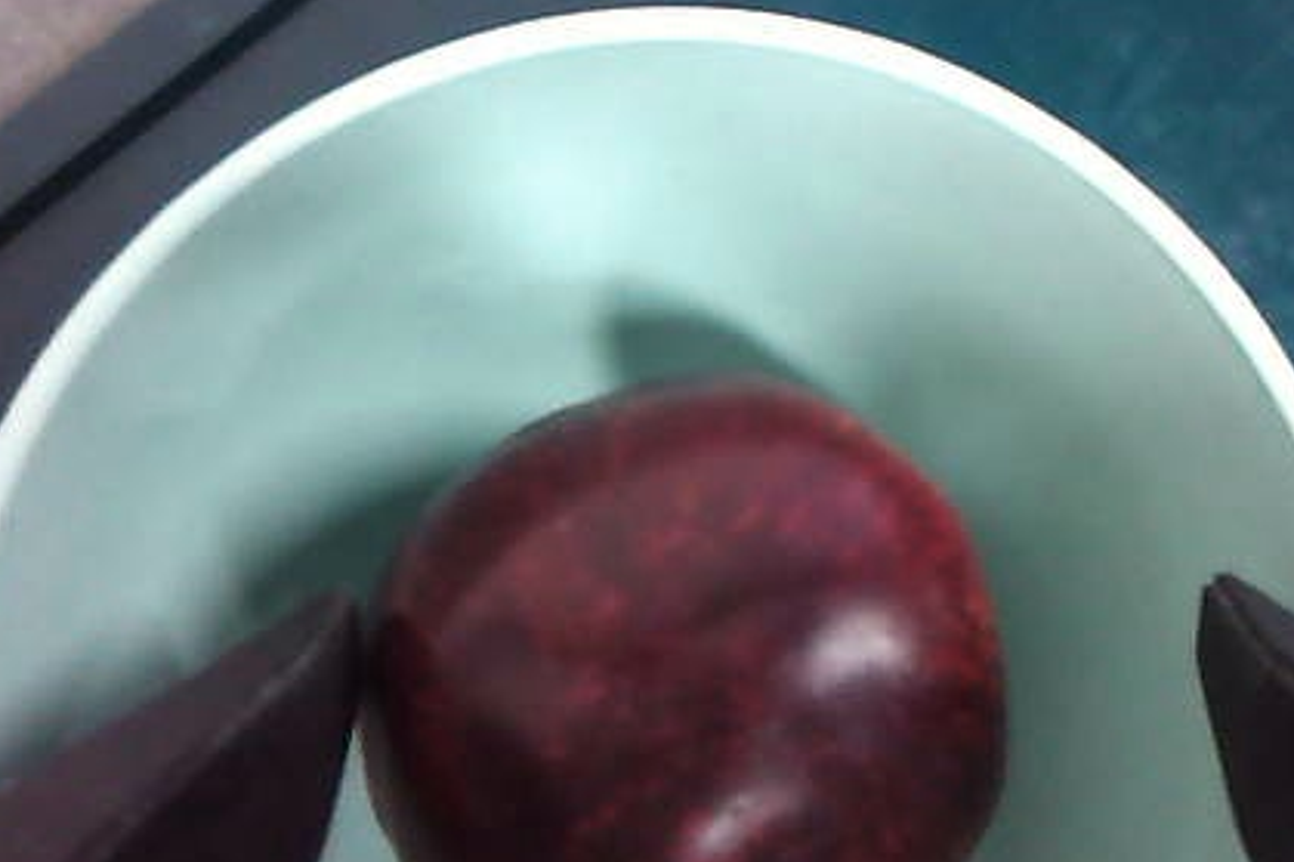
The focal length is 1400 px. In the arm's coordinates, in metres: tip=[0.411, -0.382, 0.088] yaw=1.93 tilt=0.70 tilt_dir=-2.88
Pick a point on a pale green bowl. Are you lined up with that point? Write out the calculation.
Pale green bowl: at (560, 208)
Spot straight below the gripper: (797, 623)
Error right in the image ≈ -0.023 m
Error up in the image ≈ 0.044 m
Image right, in the arm's axes = (cos(yaw), sin(yaw)) = (cos(1.93), sin(1.93)) = (-0.352, 0.936)
Image up, in the arm's axes = (-sin(yaw), cos(yaw)) = (-0.936, -0.352)
Move = error right · image right + error up · image up = -0.023 · (-0.352, 0.936) + 0.044 · (-0.936, -0.352) = (-0.033, -0.037) m
Goal = tip + move = (0.411, -0.382) + (-0.033, -0.037) = (0.378, -0.419) m
Distance to move = √((-0.033)² + (-0.037)²) = 0.050 m
Lined up (within 0.02 m)? 0.050 ≥ 0.02, so no
